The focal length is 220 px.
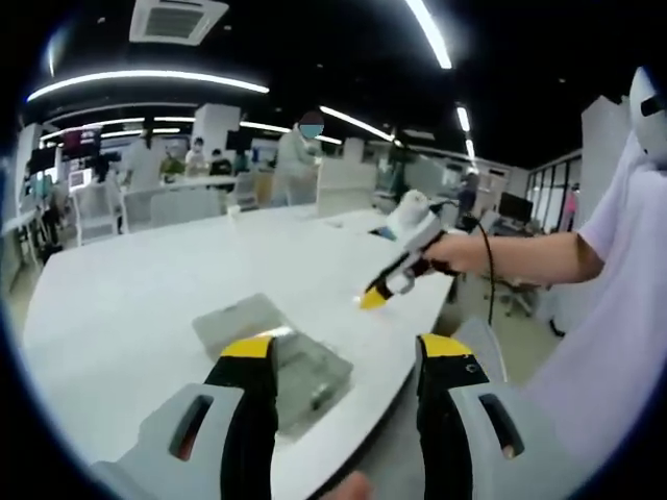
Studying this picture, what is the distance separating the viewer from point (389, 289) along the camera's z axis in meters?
0.33

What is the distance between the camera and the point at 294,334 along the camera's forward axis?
373 mm

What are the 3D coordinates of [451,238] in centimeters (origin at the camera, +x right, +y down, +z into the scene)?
(16.8, -0.6, 31.2)

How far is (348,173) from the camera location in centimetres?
145.4

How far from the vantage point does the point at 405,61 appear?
7.638ft

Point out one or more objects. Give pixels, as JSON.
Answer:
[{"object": "air vent", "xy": [175, 19]}]

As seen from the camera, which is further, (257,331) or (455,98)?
(455,98)

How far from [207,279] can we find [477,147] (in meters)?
6.11

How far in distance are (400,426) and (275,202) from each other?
5.625ft

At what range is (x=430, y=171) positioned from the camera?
490.0 centimetres

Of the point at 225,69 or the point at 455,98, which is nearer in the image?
the point at 225,69

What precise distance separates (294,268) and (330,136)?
15.867 feet

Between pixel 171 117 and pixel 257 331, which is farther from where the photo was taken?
pixel 171 117

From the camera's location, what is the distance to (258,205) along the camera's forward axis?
123.56 inches

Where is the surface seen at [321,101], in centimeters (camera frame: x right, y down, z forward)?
(-46.3, -314.7, 424.6)

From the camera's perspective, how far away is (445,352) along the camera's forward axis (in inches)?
3.18

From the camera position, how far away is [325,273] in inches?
27.69

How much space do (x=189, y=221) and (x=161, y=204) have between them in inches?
7.83
